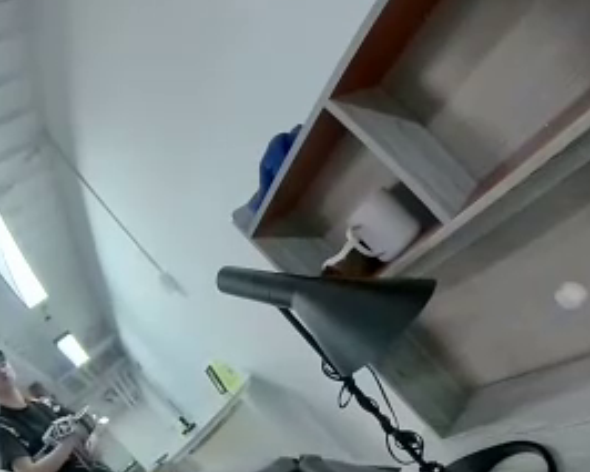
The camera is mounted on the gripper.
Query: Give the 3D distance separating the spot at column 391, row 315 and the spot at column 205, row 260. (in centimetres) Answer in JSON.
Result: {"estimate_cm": 86.1}
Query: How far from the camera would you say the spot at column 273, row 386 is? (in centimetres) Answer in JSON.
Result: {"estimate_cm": 128.5}
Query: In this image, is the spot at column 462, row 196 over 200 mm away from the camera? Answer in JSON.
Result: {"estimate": true}
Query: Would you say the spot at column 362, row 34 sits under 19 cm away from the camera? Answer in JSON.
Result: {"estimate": false}
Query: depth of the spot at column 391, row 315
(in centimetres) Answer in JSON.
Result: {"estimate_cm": 32.8}
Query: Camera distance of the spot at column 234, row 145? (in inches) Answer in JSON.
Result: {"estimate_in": 29.8}
